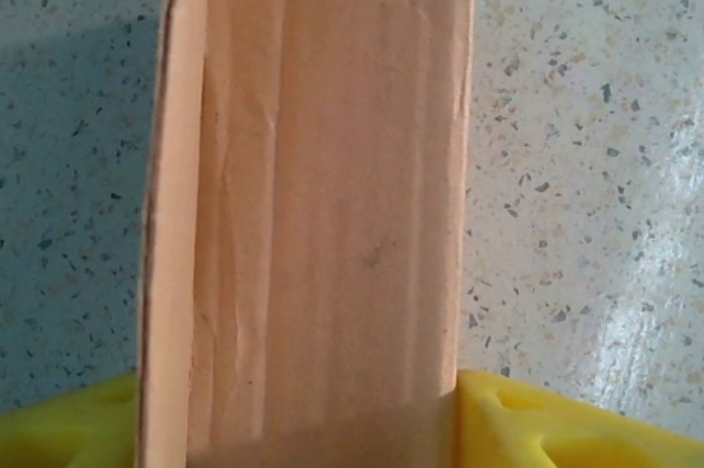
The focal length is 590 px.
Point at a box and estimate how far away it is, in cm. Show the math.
Pixel: (302, 204)
Opposite edges: (150, 178), (463, 192)
Span in the image = √((463 − 150)² + (192 − 178)²) = 313 px
Physical span ≈ 4.1 cm
Distance = focal length × physical span / span in the image = 590 × 4.1 / 313 = 7.7 cm
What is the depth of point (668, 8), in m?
0.174
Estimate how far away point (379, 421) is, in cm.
7.8
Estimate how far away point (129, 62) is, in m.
0.195
